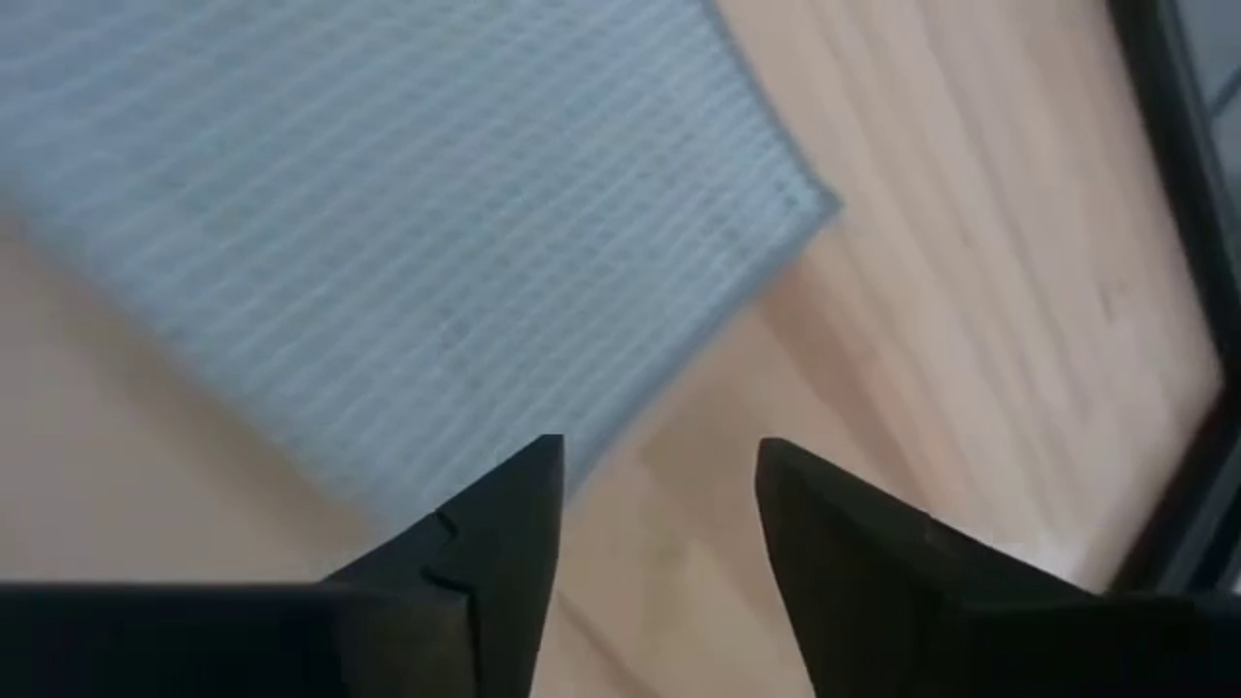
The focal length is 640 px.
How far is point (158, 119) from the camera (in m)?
0.14
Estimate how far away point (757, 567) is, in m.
0.23
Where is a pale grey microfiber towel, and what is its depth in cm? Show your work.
Position in the image: (433, 210)
Edges: (74, 264), (780, 264)
Size in pixels = 780 - 74 = 706 px
Real size ≈ 19.9 cm
Distance from the camera = focal length × real size / size in pixels = 640 × 19.9 / 706 = 18.0 cm
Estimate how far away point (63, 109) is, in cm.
13.4
